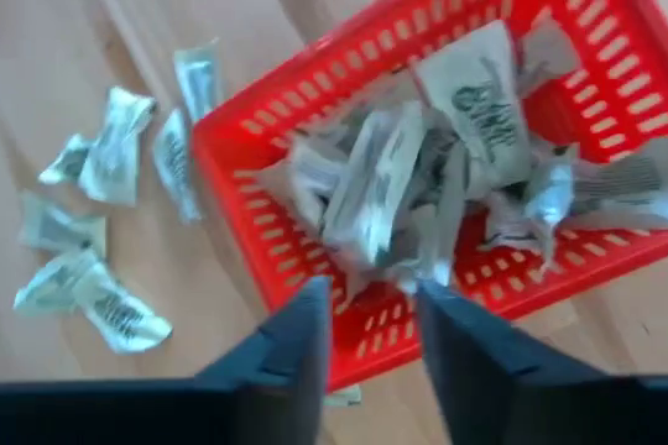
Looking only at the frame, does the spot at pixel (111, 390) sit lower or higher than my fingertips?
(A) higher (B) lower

(B)

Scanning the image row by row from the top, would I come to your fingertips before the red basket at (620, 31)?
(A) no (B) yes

(A)

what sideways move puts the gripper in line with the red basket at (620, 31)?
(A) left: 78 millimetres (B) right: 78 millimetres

(B)

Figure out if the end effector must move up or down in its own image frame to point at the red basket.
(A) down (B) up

(B)

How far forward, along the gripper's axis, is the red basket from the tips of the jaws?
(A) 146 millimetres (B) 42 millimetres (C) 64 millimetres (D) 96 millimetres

(B)

